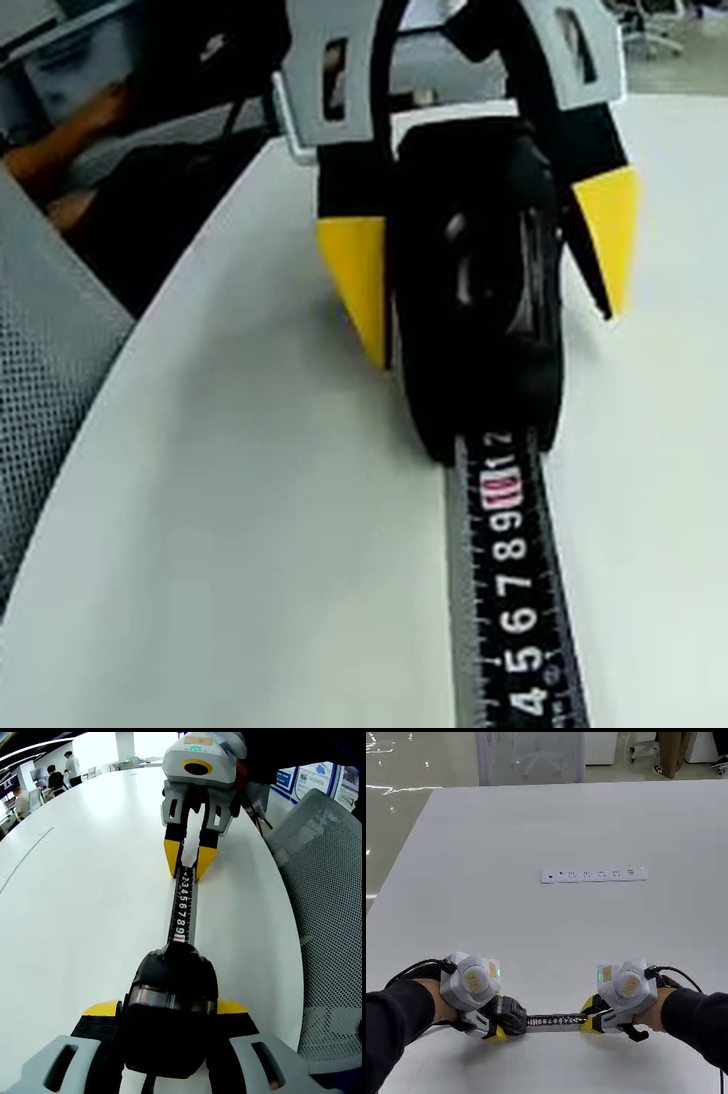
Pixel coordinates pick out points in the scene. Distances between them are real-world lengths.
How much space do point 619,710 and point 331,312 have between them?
19.8 cm

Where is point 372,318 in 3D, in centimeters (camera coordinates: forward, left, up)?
(20.3, -0.2, 1.4)

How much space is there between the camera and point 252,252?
35.2 cm

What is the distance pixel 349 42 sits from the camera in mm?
185

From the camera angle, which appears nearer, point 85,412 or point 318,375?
point 318,375

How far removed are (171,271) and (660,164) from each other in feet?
0.969

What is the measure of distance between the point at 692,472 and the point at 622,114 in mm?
374

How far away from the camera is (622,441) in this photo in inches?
7.26

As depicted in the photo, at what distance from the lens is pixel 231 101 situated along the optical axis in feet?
3.339

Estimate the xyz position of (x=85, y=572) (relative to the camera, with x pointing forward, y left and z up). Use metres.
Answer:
(0.194, 0.092, -0.060)

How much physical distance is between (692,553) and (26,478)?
0.250m

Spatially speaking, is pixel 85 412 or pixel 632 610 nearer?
pixel 632 610

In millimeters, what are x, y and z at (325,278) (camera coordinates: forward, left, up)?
(306, 19, 40)

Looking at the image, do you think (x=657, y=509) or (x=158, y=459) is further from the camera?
(x=158, y=459)

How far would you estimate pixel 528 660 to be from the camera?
12.4 cm

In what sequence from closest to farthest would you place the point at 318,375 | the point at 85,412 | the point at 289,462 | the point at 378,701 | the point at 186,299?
the point at 378,701, the point at 289,462, the point at 318,375, the point at 85,412, the point at 186,299

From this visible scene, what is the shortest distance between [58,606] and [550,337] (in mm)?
168

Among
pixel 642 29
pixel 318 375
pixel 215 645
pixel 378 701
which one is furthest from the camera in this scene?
pixel 642 29

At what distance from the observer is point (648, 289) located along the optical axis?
24.9 centimetres

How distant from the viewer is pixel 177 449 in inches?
9.07

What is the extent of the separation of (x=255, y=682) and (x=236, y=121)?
0.949 metres

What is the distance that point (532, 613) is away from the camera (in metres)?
0.133

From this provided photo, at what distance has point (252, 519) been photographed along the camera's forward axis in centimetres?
19.3
